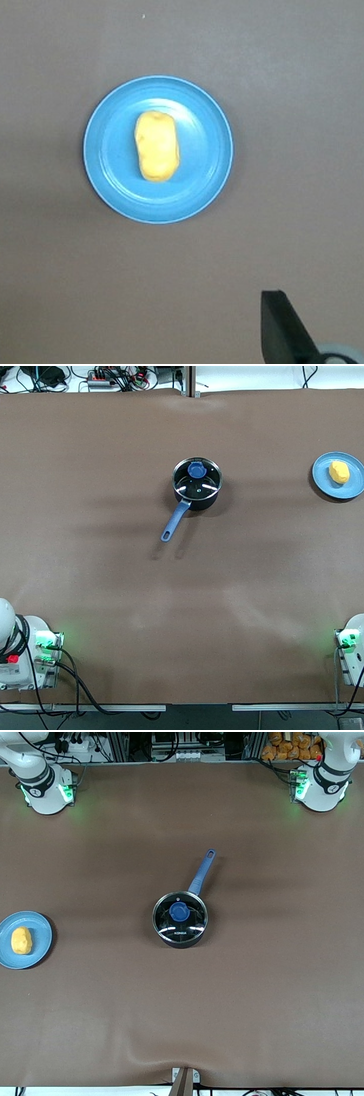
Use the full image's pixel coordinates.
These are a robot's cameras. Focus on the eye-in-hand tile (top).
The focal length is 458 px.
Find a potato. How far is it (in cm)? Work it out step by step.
Position in the image: (157, 145)
Edge pixels: (152, 111), (162, 180)
Apparent span = sqrt((162 - 152)**2 + (180 - 111)**2) = 70 px
Physical span ~ 8.9 cm
Depth = focal length * physical span / apparent span = 458 * 8.9 / 70 = 58.2 cm
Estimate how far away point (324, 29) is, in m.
0.61
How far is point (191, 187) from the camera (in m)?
0.62
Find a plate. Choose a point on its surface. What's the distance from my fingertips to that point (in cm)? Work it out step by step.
Where the fingertips would meet: pixel (126, 299), depth ~ 16.4 cm
Plate: pixel (113, 185), depth ~ 61.9 cm
Ahead = object depth - fingertip depth = 61.9 - 16.4 = 45.5 cm
Right of the fingertips ~ -4.8 cm
Down from the fingertips ~ 1.0 cm
Distance = sqrt(ahead**2 + right**2 + down**2) = sqrt(45.5**2 + (-4.8)**2 + 1.0**2) = 45.8 cm
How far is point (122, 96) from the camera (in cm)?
60.6
